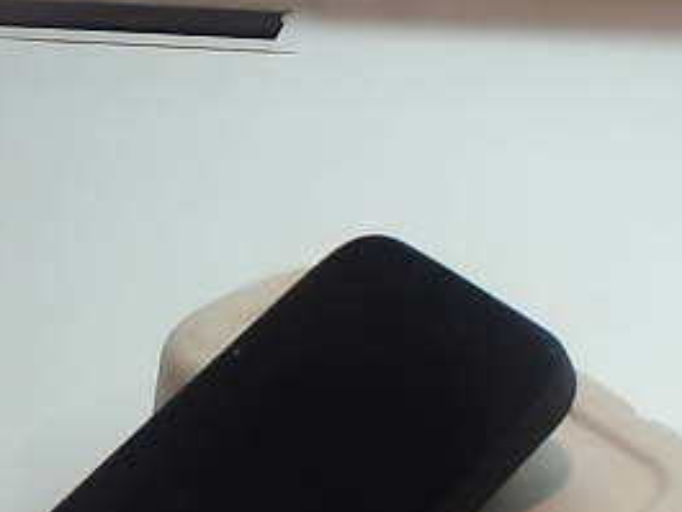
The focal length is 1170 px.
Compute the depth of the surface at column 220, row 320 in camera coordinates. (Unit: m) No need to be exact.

0.32 m

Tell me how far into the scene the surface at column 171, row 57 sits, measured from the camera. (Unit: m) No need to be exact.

0.64 m

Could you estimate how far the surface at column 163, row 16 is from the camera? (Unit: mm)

708 mm

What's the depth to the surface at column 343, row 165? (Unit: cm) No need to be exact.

52 cm

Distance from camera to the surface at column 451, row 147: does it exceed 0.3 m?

Yes

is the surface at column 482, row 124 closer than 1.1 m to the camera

Yes

